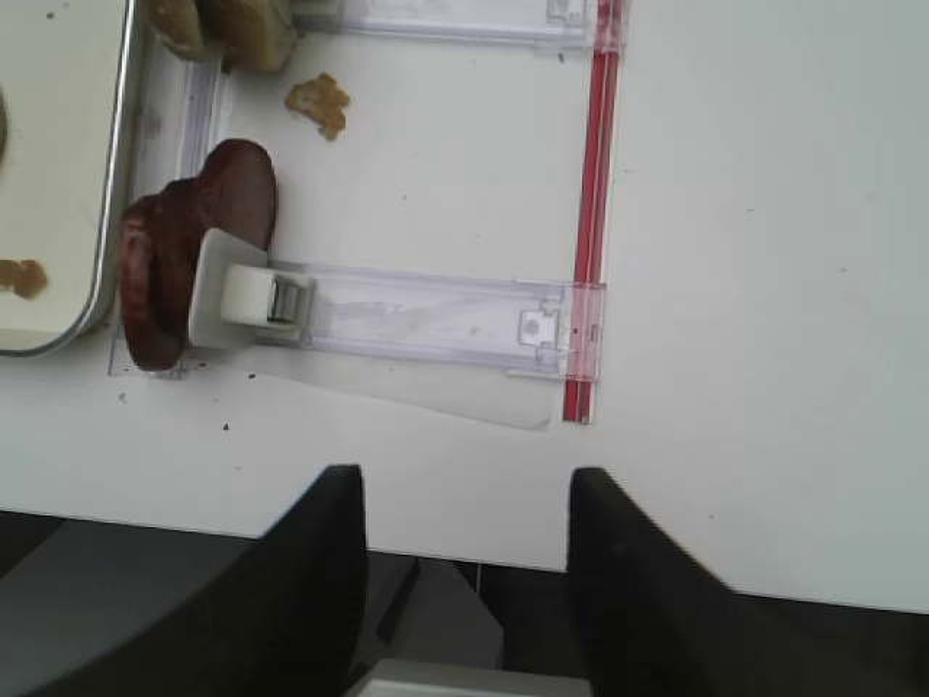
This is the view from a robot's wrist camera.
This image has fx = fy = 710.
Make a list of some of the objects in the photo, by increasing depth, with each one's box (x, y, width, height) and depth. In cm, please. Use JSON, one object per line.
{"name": "white plastic clip", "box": [189, 228, 123, 122], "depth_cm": 24.0}
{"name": "brown sausage", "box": [119, 141, 158, 229], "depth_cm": 24.4}
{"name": "brown food crumb", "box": [0, 260, 48, 39], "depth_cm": 28.9}
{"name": "brown food crumb", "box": [285, 73, 66, 68], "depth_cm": 29.0}
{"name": "metal tray", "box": [0, 0, 144, 356], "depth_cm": 29.6}

